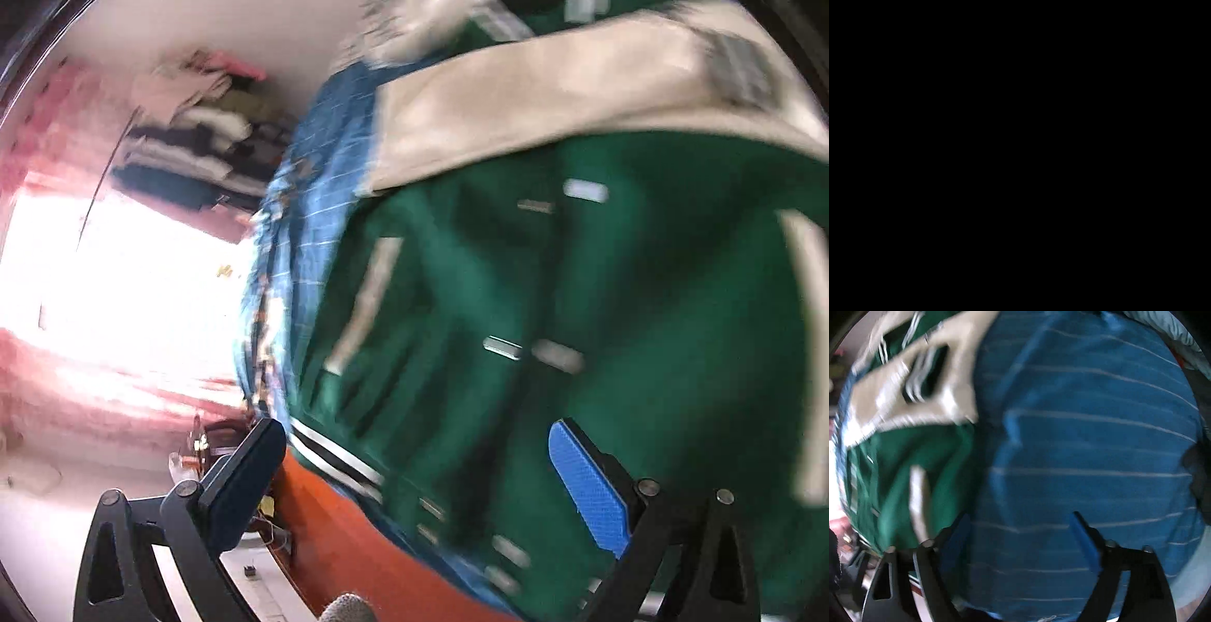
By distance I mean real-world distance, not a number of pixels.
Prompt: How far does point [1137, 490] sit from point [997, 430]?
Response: Approx. 26.3 centimeters

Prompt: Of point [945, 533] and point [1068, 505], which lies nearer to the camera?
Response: Point [945, 533]

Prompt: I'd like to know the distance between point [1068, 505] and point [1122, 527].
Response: Approx. 12.4 centimeters

